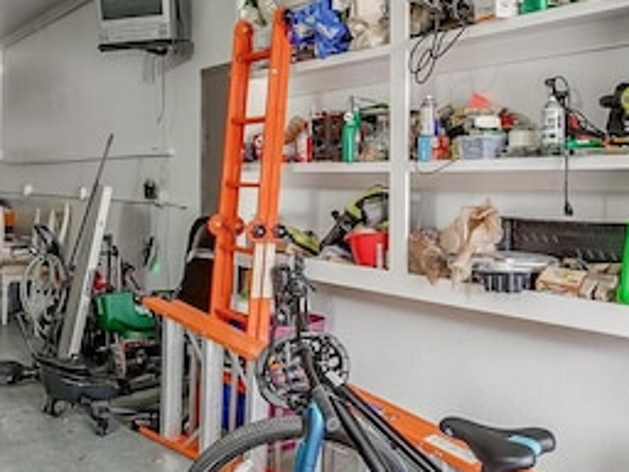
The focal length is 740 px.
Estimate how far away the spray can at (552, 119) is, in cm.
241.2
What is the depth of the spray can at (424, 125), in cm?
284.2
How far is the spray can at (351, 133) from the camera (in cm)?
324.4
